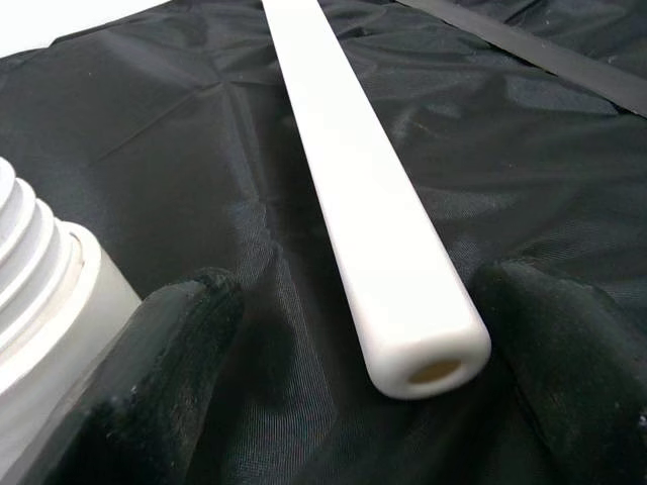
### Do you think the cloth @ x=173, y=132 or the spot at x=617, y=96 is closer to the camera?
That would be the spot at x=617, y=96.

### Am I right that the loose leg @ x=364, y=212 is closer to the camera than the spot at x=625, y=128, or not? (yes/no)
Yes

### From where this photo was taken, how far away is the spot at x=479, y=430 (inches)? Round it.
It's about 3 inches away.

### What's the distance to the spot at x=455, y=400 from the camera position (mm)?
It's roughly 90 millimeters from the lens.

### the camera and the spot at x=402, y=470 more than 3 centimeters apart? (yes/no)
Yes

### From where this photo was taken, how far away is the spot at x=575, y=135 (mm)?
141 millimeters from the camera.

